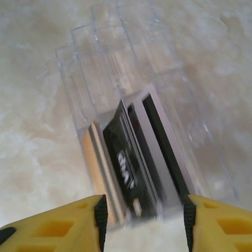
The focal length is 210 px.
Looking at the gripper, is the box at (113, 59) off to its left or its right?

left

What is the up/down distance the TCP must travel in the tool frame to align with the box at (113, 59)?

up 1.3 inches

Given the gripper's current pointing direction, how far ahead of the fingertips is the box at (113, 59)?

8.3 inches

